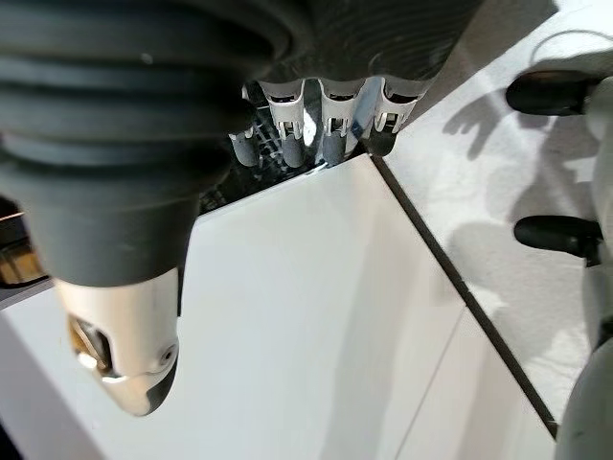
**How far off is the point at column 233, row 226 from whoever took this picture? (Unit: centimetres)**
roughly 40.4 centimetres

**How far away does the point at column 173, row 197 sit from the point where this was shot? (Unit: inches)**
roughly 2.4 inches

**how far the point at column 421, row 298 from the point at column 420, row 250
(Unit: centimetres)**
roughly 11.4 centimetres

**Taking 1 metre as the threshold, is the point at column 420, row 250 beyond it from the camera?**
no

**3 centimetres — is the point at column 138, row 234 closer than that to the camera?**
no

